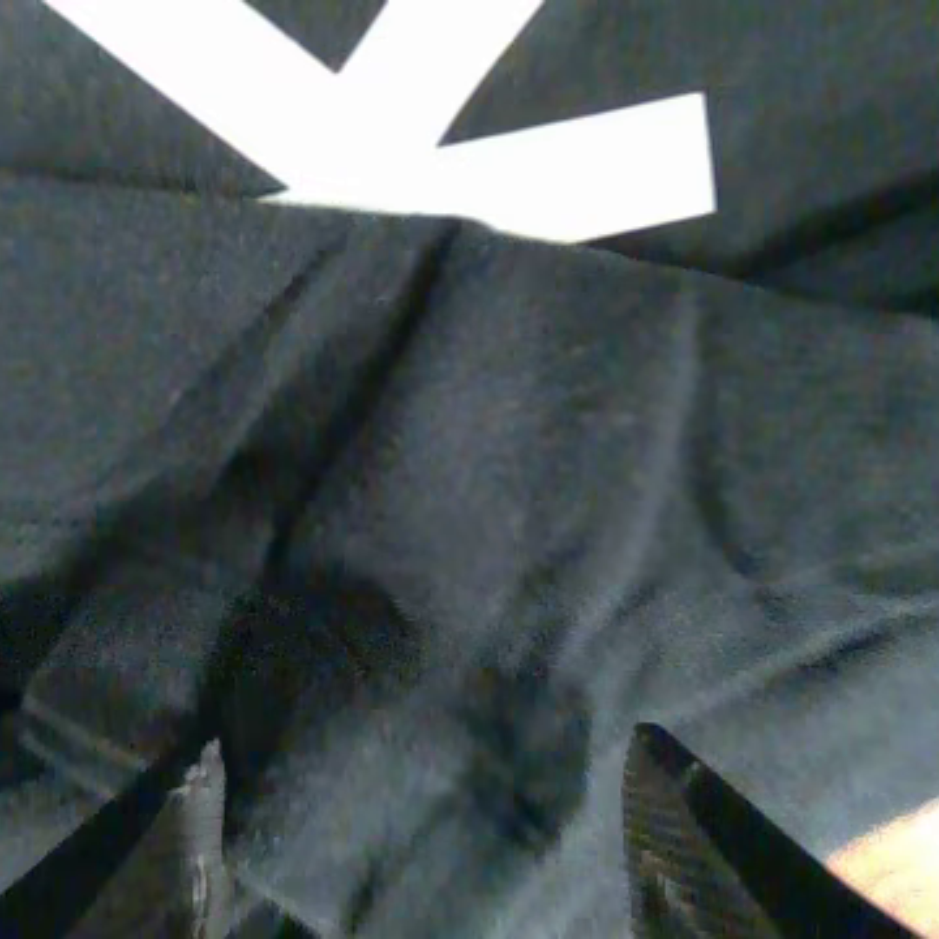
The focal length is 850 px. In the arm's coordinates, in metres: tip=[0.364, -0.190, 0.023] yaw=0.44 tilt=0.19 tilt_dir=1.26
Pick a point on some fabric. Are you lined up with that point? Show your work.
Fabric: at (405, 496)
Spot straight below the gripper: (402, 645)
Offset right in the image ~ 0.000 m
Offset up in the image ~ 0.022 m
Image right, in the arm's axes = (cos(yaw), sin(yaw)) = (cos(0.44), sin(0.44)) = (0.905, 0.426)
Image up, in the arm's axes = (-sin(yaw), cos(yaw)) = (-0.426, 0.905)
Move = offset right * image right + offset up * image up = 0.000 * (0.905, 0.426) + 0.022 * (-0.426, 0.905) = (-0.009, 0.020) m
New position = tip + move = (0.364, -0.190) + (-0.009, 0.020) = (0.355, -0.170) m
Length of the move = sqrt((-0.009)**2 + 0.020**2) = 0.022 m
Lined up (within 0.02 m)? 0.022 >= 0.02, so no
